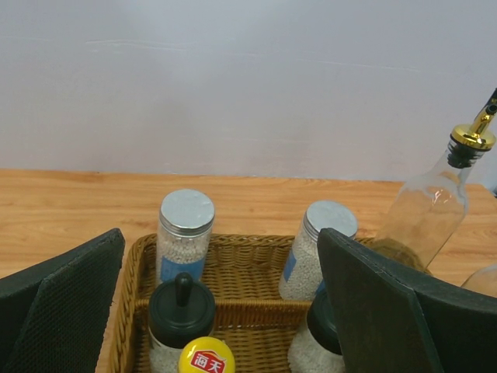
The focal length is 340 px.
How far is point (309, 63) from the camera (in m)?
0.540
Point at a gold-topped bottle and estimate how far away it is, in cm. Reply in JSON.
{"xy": [426, 214], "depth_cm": 34.8}
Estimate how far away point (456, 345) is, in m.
0.064
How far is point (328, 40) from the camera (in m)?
0.519
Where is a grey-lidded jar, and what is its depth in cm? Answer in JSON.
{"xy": [186, 206], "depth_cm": 34.9}
